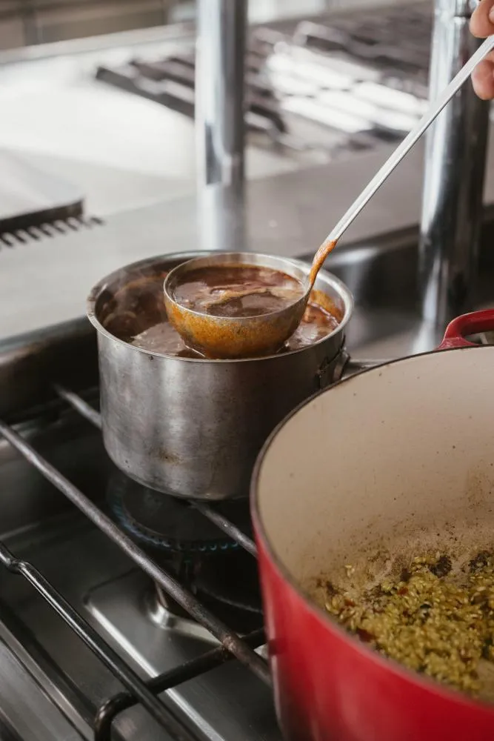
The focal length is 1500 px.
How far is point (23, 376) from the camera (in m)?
1.197
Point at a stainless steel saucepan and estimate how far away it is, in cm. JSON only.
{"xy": [196, 393], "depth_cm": 101.2}
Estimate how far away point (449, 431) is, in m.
1.041
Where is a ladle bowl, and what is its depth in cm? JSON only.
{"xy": [235, 327], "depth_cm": 103.4}
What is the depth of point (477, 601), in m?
1.026
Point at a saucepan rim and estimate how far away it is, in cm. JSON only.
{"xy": [192, 255], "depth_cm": 116.3}
